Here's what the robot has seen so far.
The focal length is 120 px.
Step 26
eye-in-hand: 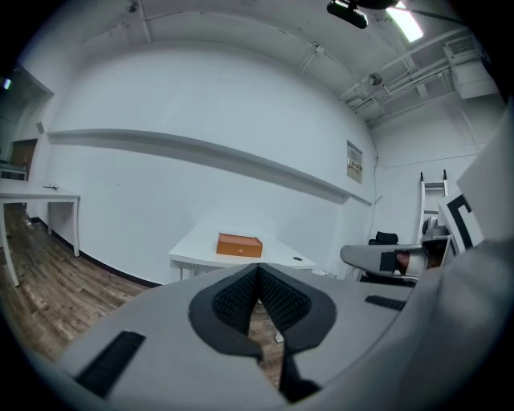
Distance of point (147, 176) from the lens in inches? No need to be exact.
36 inches or so.
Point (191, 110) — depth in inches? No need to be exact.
The depth is 34 inches.
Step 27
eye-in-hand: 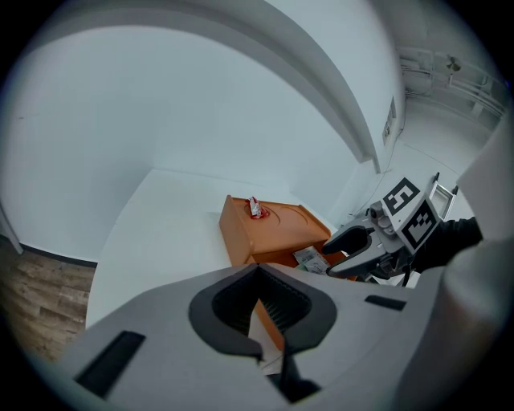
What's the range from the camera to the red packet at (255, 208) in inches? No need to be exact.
9 inches from the camera.
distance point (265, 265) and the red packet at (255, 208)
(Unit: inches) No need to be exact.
Roughly 6 inches.
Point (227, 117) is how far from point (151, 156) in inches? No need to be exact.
14 inches or so.
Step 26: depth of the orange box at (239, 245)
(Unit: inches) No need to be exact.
Its depth is about 24 inches.
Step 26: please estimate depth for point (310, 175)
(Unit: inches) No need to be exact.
I'd estimate 48 inches.
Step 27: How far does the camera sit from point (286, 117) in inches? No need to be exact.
The depth is 21 inches.
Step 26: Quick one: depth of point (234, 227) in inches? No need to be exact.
The depth is 45 inches.
